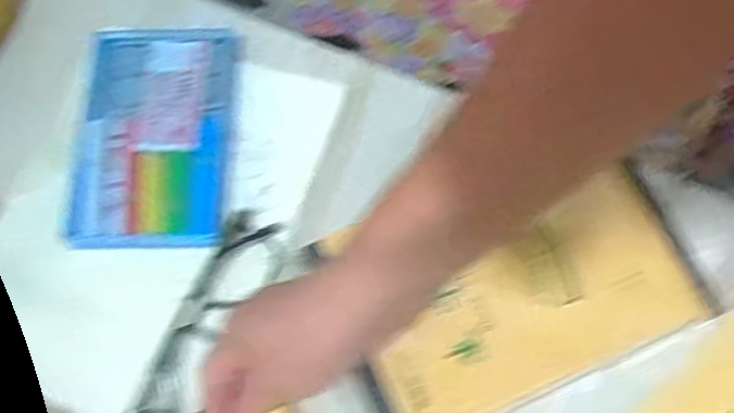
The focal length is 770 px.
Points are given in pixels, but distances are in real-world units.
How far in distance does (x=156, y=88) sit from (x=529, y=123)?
12.04 inches

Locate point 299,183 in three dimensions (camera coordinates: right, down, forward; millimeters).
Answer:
(-45, -15, 511)

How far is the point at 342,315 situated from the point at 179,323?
0.540 feet

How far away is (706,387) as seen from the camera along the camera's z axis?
1.457 ft

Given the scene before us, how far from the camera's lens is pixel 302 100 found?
1.745ft

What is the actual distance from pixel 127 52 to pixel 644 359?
0.391 m

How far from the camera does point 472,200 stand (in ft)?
1.017

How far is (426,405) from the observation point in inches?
16.50

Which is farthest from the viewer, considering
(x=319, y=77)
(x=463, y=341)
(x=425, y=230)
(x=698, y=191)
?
(x=319, y=77)

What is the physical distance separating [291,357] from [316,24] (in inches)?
30.52

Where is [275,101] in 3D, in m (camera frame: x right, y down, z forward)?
(-0.063, -0.072, 0.530)

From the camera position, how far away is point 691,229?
1.559 feet

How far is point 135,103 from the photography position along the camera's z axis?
51.8 cm

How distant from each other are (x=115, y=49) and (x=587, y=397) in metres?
0.384

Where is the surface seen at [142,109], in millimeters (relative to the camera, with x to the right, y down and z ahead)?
(-149, -65, 514)

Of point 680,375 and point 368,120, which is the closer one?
point 680,375

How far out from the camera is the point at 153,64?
52.9 centimetres

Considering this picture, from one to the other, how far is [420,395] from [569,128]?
7.44 inches

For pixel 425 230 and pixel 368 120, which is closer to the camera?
pixel 425 230

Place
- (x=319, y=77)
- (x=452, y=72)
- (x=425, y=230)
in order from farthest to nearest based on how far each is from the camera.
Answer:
(x=452, y=72) > (x=319, y=77) > (x=425, y=230)

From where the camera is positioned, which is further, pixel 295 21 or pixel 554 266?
pixel 295 21

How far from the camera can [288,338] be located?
350 millimetres

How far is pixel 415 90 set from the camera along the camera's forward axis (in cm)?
53.6
